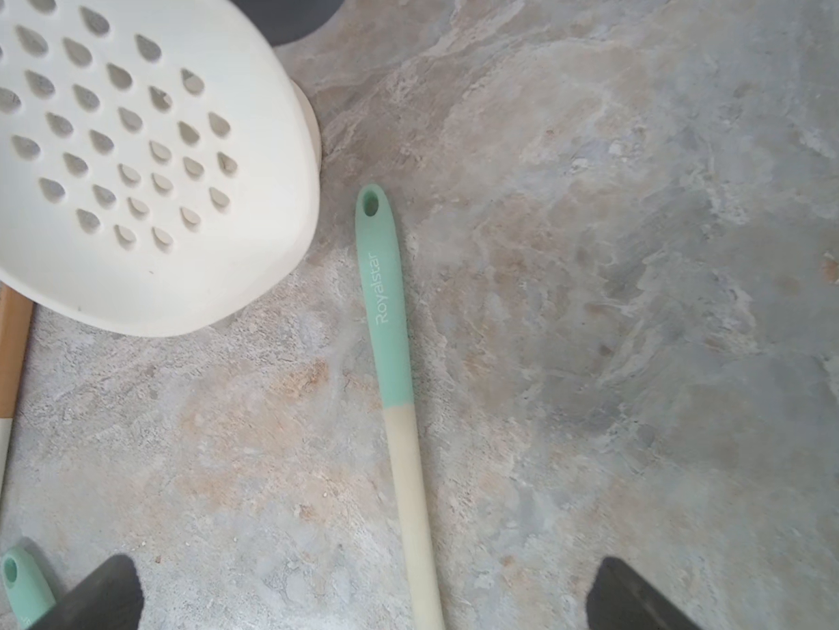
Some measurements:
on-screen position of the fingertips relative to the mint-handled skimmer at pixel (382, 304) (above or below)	below
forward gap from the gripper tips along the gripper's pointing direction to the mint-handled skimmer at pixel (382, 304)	5 inches
